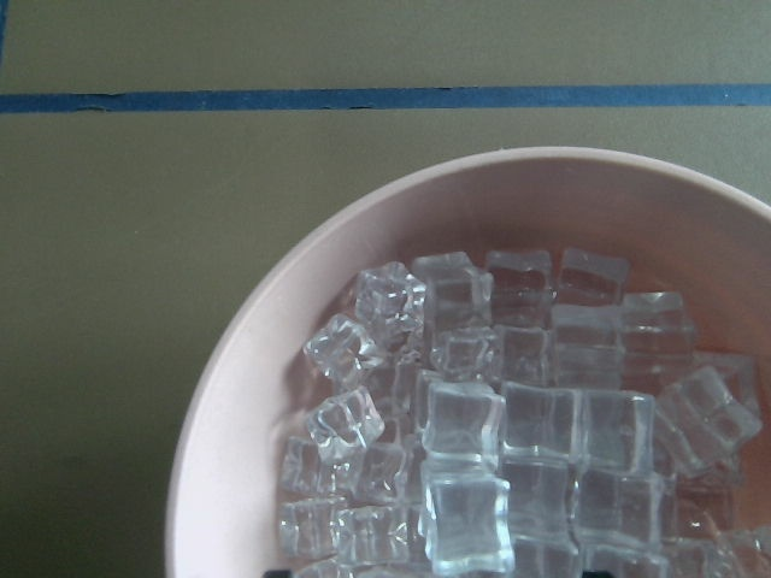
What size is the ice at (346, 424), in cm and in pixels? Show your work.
Physical size ~ 2.4 cm
Edge pixels: (313, 439), (376, 411)
Size in the image = sqrt((376 - 313)**2 + (439 - 411)**2) = 69 px
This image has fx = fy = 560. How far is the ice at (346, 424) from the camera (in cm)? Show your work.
Distance from the camera = focal length * physical size / size in the image = 560 * 2.4 / 69 = 19.5 cm
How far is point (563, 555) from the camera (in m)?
0.174
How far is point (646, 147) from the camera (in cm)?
24.9
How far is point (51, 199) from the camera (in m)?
0.270
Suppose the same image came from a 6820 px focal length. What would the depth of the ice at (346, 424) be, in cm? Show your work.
Distance from the camera = focal length * physical size / size in the image = 6820 * 2.4 / 69 = 237.2 cm
